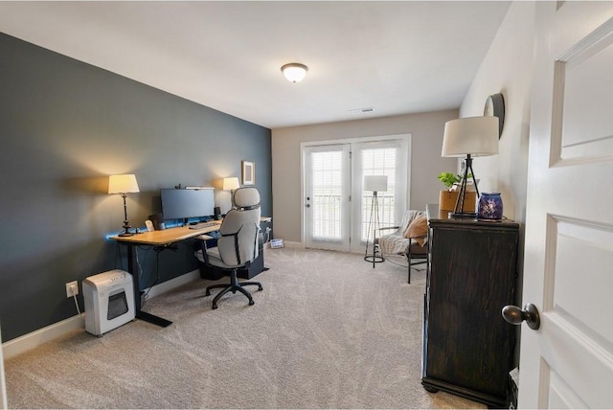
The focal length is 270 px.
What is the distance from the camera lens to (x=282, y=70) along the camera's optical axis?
2.60m

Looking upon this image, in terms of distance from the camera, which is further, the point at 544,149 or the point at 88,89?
the point at 88,89

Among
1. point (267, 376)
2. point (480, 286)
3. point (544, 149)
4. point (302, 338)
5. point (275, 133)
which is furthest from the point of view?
point (275, 133)

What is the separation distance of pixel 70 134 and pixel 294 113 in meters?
2.78

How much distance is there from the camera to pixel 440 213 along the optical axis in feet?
6.33

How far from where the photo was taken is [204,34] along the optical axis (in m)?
2.00

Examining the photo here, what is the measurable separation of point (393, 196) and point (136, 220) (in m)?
3.73

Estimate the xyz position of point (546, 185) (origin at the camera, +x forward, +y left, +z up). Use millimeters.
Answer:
(673, -604, 49)

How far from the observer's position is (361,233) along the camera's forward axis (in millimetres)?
4816

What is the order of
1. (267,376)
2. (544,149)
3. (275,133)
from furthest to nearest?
(275,133) > (267,376) > (544,149)

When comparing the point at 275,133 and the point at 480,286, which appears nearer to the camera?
the point at 480,286

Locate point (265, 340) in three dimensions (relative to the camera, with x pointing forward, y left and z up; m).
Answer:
(2.17, 0.33, -1.10)

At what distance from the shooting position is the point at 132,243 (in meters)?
2.51

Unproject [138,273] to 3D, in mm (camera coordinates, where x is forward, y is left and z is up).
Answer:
(2695, 1696, -691)

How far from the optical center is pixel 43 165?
218 centimetres

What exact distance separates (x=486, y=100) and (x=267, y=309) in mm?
2797

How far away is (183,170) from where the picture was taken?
345 cm

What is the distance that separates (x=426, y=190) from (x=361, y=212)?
1.13 m

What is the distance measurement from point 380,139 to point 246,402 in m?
4.05

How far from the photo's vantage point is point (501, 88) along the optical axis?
192 centimetres

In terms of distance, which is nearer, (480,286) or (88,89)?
(480,286)

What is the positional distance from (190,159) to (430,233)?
3.09m

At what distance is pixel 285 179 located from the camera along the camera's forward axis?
5.30 metres
